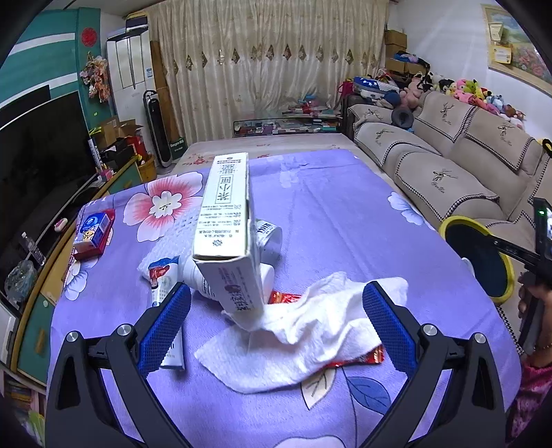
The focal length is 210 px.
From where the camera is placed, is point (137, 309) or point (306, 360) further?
point (137, 309)

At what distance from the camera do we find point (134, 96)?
1605 mm

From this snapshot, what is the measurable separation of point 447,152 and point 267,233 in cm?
186.5

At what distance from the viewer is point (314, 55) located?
6.366ft

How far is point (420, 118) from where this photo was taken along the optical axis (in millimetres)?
1488

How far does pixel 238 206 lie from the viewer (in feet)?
0.395

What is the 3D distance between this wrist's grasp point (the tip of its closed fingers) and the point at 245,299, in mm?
23

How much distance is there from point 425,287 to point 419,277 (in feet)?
0.048

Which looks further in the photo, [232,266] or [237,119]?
[237,119]

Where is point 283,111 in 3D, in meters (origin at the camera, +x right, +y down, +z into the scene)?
(0.115, -1.454, 2.400)

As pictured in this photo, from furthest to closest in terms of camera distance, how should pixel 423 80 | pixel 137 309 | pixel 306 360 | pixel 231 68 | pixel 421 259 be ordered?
pixel 231 68 → pixel 423 80 → pixel 421 259 → pixel 137 309 → pixel 306 360

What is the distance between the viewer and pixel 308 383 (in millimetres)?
140

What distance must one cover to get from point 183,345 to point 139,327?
12.9 centimetres

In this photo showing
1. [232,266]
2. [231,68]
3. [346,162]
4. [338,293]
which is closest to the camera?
[232,266]

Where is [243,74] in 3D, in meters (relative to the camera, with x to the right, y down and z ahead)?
(-0.387, -1.891, 2.110)

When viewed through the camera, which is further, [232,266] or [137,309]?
[137,309]

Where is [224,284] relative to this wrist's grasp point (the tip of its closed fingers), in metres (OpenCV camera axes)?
(-0.028, -0.002, -0.016)

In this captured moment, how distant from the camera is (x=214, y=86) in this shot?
2.127m

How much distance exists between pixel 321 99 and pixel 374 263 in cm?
276.6

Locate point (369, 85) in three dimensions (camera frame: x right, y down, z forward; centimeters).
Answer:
(98.7, -146.0, 167.5)

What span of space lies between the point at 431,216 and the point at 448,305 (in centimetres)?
104.7

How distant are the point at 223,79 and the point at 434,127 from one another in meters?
2.380

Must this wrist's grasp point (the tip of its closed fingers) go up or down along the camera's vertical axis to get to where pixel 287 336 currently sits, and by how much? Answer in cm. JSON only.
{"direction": "down", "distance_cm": 4.2}

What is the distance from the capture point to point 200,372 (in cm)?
14.8

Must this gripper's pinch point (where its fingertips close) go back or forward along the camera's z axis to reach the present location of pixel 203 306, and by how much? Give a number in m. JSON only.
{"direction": "forward", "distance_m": 0.069}

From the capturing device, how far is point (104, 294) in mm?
201

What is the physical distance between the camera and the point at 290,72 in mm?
2131
